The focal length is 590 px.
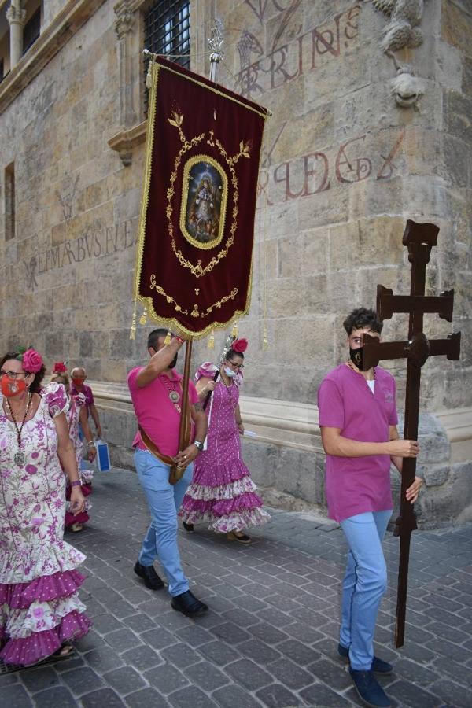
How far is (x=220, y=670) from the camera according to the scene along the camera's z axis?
326 cm

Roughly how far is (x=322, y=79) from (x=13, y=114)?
1064cm

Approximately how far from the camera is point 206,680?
3.18 m

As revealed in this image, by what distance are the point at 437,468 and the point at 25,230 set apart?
37.2 feet

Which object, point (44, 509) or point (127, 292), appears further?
point (127, 292)

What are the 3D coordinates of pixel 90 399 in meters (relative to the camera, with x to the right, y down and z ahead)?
(-1.79, 0.56, 7.32)

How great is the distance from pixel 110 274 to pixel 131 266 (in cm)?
73

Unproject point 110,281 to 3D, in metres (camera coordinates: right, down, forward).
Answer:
(-2.13, -1.23, 10.08)

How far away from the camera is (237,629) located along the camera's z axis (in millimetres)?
3746

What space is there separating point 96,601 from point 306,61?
18.9 ft

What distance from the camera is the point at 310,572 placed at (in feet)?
15.4

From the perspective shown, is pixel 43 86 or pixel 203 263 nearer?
pixel 203 263

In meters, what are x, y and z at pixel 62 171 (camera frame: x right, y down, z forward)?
(-3.47, -3.64, 11.88)

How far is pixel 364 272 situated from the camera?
19.4ft

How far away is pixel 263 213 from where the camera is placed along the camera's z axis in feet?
23.1

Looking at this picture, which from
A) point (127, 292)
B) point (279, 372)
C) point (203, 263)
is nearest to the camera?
point (203, 263)

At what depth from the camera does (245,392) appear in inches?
287

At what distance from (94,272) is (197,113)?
6706mm

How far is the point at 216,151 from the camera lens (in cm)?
446

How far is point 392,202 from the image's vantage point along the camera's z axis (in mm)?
5781

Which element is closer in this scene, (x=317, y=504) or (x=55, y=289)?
(x=317, y=504)

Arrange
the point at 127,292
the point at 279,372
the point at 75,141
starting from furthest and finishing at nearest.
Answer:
1. the point at 75,141
2. the point at 127,292
3. the point at 279,372

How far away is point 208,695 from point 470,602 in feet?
6.75
